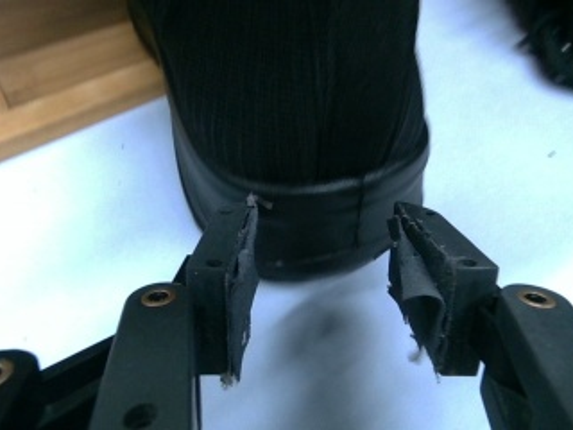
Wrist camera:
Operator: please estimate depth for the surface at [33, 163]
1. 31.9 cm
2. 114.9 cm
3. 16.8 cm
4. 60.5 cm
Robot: 3
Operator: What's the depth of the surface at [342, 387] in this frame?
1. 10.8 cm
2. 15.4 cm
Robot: 1
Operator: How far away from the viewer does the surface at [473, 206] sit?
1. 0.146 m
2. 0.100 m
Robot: 1
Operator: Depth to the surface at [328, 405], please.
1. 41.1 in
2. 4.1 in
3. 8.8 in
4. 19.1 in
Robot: 2
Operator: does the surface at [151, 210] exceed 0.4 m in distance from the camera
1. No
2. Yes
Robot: 1
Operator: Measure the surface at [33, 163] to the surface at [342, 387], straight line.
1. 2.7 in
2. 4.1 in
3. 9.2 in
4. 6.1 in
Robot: 4
